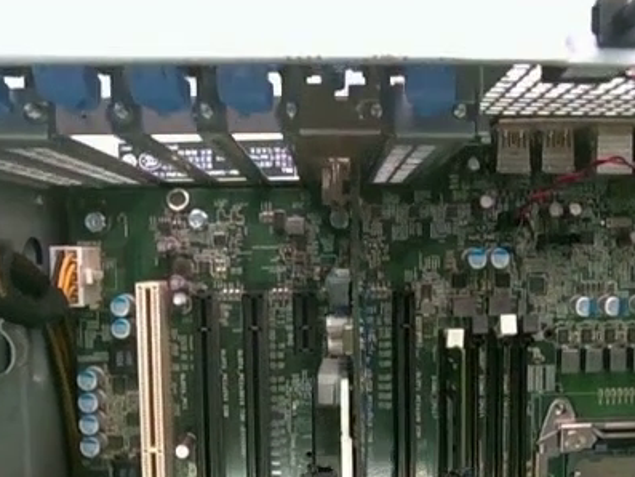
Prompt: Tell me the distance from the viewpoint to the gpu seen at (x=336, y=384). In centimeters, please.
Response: Roughly 19.1 centimeters

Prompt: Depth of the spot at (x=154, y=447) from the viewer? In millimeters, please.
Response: Roughly 249 millimeters

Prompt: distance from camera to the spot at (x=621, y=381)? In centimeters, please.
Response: Roughly 25.7 centimeters

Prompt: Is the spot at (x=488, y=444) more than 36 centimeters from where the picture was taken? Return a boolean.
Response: False

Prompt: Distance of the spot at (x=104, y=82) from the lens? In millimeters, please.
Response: Roughly 156 millimeters

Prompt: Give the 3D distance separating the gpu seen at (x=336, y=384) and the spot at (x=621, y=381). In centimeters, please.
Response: Roughly 14.2 centimeters

